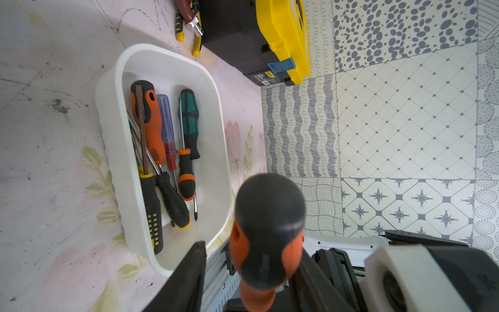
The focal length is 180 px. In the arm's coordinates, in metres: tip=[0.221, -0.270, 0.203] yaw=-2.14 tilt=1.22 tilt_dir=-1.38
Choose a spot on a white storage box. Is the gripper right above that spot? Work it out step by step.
White storage box: at (116, 162)
Spot straight below the gripper: (79, 226)
Error right in the image ≈ 0.006 m
Error up in the image ≈ 0.060 m
Image right, in the arm's axes = (cos(yaw), sin(yaw)) = (cos(-2.14), sin(-2.14)) = (-0.539, -0.842)
Image up, in the arm's axes = (-sin(yaw), cos(yaw)) = (0.842, -0.539)
Move = error right × image right + error up × image up = 0.006 × (-0.539, -0.842) + 0.060 × (0.842, -0.539) = (0.047, -0.037) m
New position = tip + move = (0.221, -0.270) + (0.047, -0.037) = (0.268, -0.307) m
Length of the move = √(0.047² + (-0.037)²) = 0.060 m
Lined up (within 0.02 m)? 0.060 ≥ 0.02, so no
